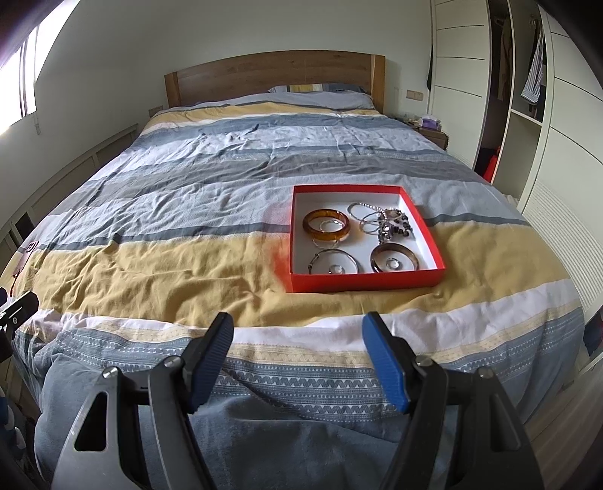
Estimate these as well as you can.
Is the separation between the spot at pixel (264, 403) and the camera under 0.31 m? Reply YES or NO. YES
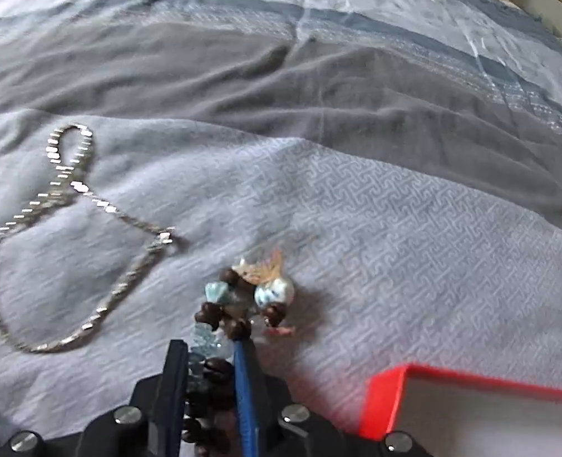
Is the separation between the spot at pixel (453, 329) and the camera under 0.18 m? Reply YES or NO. YES
